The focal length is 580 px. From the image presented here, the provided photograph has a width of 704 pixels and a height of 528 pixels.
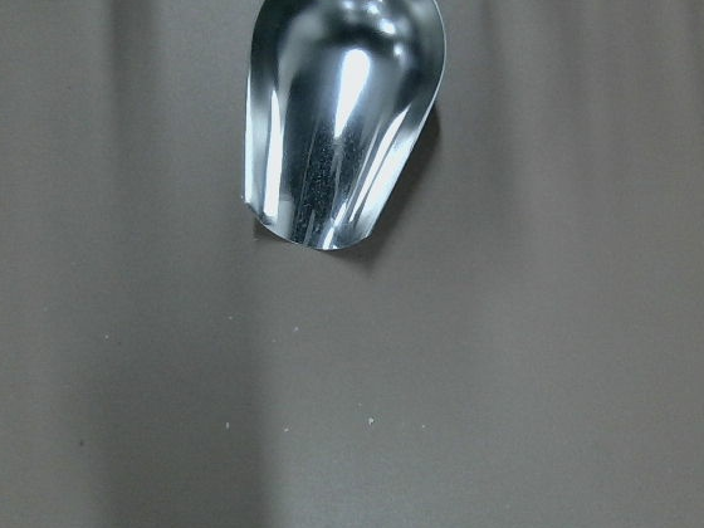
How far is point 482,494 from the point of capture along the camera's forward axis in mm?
312

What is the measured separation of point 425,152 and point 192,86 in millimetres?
133

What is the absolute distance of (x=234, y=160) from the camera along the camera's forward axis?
0.321 meters

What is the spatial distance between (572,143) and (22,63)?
1.005 ft

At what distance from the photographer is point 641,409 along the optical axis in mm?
315

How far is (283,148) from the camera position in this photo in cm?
30.1

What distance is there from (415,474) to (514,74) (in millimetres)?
228

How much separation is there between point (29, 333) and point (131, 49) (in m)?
0.163

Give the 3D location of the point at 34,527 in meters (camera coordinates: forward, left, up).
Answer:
(0.310, 0.167, -0.139)

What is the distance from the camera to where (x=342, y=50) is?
0.296m

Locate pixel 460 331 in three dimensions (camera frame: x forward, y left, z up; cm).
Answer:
(31.7, -6.0, -3.7)

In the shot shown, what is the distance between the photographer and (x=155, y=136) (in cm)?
32.2

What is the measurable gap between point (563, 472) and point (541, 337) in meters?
0.074

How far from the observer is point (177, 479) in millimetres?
312

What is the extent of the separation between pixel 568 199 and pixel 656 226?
0.171 ft

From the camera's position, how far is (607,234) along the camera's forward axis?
0.319 meters

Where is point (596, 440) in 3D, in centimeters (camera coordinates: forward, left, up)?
(31.4, -13.4, -9.7)

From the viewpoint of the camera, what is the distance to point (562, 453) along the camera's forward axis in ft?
1.028
